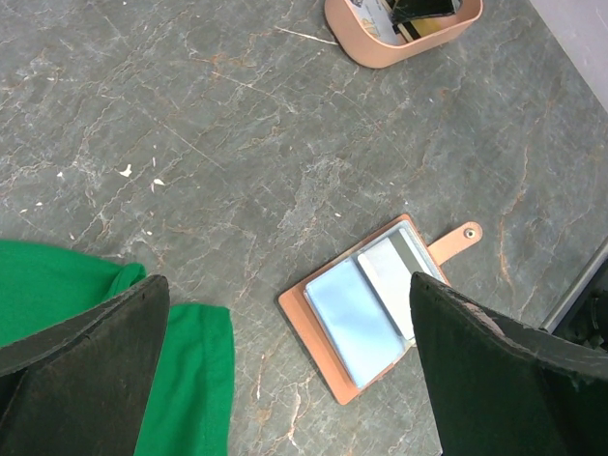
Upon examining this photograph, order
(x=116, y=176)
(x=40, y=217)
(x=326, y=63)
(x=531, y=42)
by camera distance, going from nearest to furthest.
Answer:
(x=40, y=217) < (x=116, y=176) < (x=326, y=63) < (x=531, y=42)

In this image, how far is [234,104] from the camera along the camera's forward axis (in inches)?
14.68

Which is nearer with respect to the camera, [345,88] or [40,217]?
[40,217]

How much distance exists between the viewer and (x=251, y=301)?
335mm

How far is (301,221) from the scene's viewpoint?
37.0 cm

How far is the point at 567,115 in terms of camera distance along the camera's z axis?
564mm

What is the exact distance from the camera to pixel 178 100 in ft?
1.158

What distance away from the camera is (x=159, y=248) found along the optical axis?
1.041 ft

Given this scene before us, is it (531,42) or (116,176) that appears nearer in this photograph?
(116,176)

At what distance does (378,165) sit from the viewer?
0.419 meters

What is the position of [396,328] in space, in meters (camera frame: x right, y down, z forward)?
(0.080, 0.088, 0.366)

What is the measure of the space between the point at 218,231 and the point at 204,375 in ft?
0.365

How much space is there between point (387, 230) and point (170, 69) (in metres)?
0.237

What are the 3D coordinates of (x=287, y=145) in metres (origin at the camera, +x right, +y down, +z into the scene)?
(-0.015, -0.076, 0.384)

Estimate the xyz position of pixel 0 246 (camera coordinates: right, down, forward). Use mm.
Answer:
(-200, 12, 268)

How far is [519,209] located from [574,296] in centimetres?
11.8

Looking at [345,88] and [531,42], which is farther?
[531,42]

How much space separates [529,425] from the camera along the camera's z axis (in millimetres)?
74

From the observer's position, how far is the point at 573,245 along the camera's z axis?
0.503 m

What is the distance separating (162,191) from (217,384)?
6.02 inches

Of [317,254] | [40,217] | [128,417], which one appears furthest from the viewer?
[317,254]

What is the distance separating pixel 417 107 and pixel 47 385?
45.1cm

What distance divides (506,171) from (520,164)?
28 mm
